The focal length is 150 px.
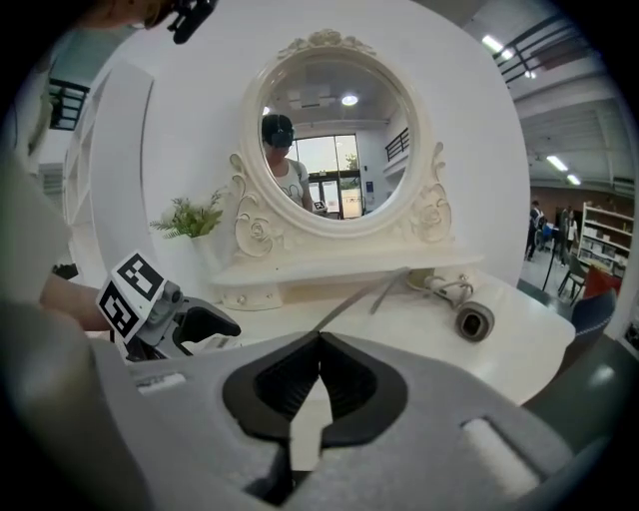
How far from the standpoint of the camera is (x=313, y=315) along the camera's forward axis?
0.321m

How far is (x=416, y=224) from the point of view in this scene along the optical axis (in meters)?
0.397

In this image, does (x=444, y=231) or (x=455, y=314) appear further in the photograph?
(x=444, y=231)

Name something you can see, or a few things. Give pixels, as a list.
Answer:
- ornate mirror [333, 130]

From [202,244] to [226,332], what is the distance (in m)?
0.277

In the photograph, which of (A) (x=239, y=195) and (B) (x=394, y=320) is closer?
(B) (x=394, y=320)

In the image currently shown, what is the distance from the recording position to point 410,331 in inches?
9.43

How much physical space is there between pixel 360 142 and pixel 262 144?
191.88 inches

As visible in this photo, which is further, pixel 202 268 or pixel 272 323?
pixel 202 268

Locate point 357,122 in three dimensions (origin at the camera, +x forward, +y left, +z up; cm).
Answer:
(366.1, -109.7, 410.5)

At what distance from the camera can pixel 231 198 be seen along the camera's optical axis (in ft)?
1.302

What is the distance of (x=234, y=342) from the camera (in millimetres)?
232

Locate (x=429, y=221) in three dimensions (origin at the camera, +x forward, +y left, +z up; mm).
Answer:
(383, -317, 103)

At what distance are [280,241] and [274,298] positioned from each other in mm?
162

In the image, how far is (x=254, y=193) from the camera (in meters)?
0.375

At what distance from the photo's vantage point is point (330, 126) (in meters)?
3.823

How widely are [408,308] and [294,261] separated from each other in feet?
1.029

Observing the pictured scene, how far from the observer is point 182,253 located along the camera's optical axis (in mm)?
334
